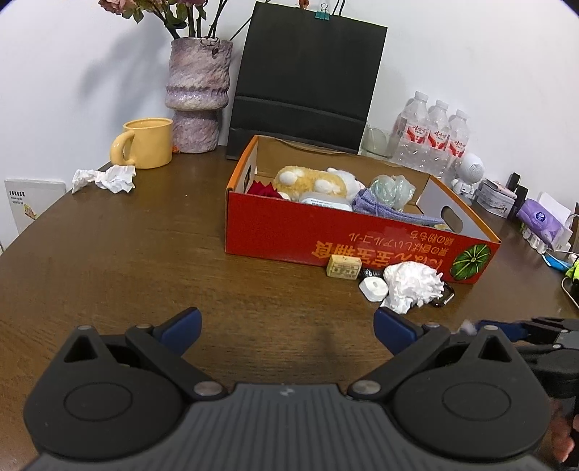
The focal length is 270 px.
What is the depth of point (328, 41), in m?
0.392
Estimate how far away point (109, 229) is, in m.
0.270
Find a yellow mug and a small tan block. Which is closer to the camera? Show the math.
Yellow mug: pixel (146, 143), depth ≈ 39.4 cm
Small tan block: pixel (344, 268), depth ≈ 26.5 cm
Comparison: 26.5 < 39.4
Closer: small tan block
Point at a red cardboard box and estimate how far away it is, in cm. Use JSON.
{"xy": [274, 232], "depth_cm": 25.5}
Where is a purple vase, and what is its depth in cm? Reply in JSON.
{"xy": [197, 94], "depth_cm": 43.3}
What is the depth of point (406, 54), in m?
0.474
